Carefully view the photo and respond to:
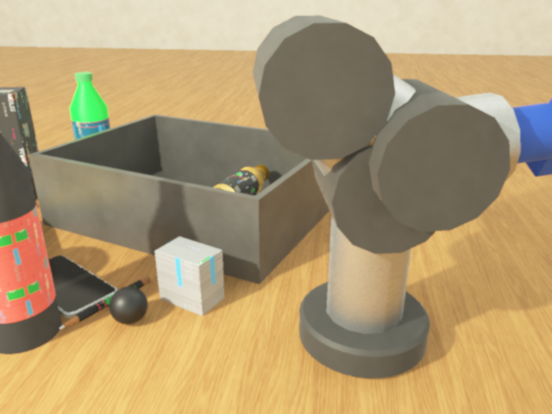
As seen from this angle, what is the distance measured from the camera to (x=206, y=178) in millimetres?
988

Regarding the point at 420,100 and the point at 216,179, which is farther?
the point at 216,179

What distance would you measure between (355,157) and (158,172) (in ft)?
2.301

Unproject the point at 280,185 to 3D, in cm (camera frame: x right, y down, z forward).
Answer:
(0.6, -2.9, 64.4)

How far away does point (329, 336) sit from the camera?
0.490 metres

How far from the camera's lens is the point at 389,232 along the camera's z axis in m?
0.429

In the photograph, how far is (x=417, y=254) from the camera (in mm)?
713

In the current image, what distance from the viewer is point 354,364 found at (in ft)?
1.564

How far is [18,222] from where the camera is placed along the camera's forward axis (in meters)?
0.474

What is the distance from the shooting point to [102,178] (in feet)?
2.296

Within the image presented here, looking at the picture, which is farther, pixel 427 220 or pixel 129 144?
pixel 129 144

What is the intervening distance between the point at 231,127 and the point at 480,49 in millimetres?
2542

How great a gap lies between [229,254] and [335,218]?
256 mm

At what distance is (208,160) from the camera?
96.9cm

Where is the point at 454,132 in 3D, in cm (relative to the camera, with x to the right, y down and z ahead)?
(13.5, -5.6, 36.9)

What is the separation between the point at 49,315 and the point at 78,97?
1.692 feet

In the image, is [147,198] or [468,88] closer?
[147,198]

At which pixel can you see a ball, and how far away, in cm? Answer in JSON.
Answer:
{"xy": [128, 305], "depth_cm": 54.1}

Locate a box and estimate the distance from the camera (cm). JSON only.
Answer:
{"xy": [190, 275], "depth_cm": 56.3}
